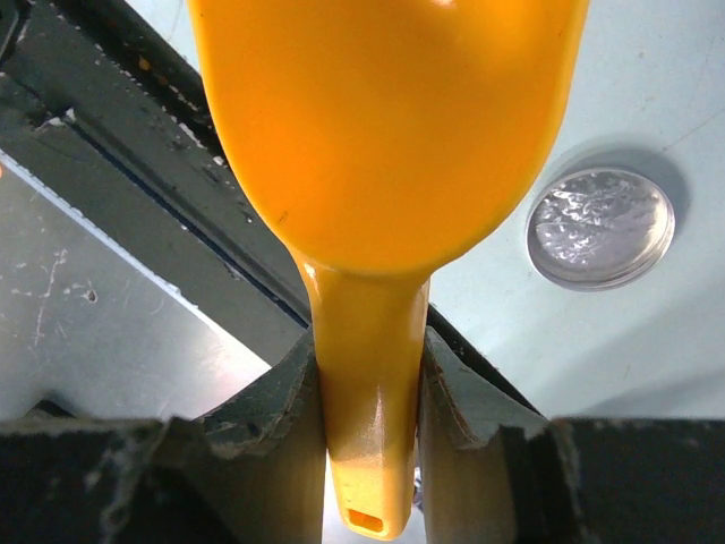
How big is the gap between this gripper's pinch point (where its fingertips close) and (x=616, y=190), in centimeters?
21.6

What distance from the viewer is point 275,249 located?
1.172ft

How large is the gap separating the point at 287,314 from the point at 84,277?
0.172 m

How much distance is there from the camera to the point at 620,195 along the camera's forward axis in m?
0.289

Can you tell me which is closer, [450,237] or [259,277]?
[450,237]

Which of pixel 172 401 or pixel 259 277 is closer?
pixel 259 277

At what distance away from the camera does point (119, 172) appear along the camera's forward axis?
1.110ft

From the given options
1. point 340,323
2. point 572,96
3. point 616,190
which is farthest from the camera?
point 616,190

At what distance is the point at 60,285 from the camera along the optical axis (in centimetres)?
41.3

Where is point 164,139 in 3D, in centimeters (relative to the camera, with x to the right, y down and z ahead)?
(-13.0, -8.7, 32.3)

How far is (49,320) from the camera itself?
44.0 centimetres

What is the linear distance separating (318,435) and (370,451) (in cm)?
1.8

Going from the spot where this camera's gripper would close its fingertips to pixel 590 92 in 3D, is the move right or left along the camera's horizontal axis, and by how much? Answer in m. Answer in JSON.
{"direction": "right", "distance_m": 0.123}

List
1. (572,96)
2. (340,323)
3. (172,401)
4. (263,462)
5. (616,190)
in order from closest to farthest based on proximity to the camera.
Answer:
(263,462) < (340,323) < (572,96) < (616,190) < (172,401)

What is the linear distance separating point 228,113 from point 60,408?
549mm

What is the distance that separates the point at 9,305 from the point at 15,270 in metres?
0.048

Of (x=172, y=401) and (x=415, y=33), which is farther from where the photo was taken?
(x=172, y=401)

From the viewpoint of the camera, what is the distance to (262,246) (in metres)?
0.357

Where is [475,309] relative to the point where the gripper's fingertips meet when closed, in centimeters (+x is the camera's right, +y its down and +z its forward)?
(8.1, 1.0, 21.1)

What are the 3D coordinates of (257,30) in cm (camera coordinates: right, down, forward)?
(-1.6, -3.8, 7.6)

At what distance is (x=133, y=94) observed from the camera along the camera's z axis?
0.309 m

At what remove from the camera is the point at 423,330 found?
102 millimetres

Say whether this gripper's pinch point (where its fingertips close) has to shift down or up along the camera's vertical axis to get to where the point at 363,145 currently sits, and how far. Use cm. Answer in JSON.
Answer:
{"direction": "up", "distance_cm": 3.8}

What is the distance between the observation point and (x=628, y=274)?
31.4 cm

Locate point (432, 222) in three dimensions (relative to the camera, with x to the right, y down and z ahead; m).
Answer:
(0.011, -0.008, 0.078)
